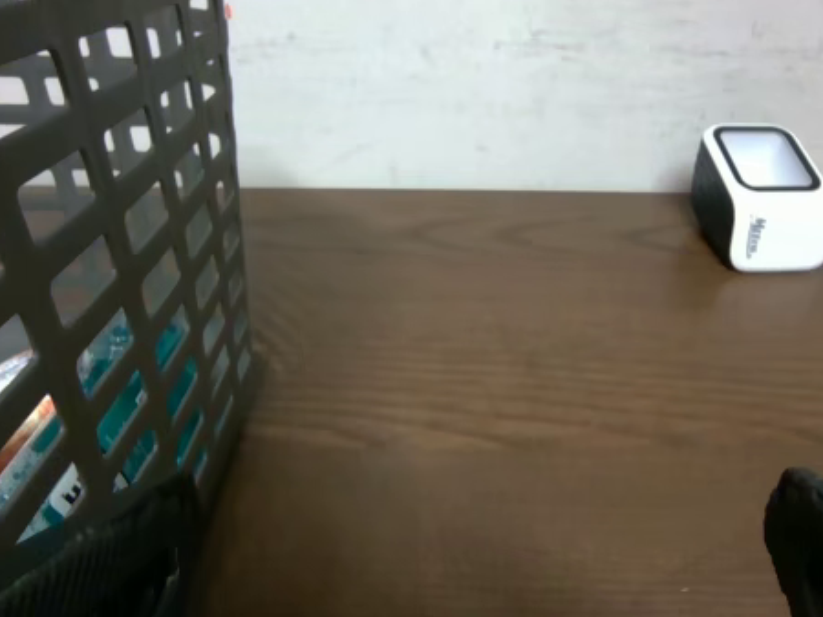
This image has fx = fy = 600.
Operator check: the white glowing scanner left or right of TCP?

right

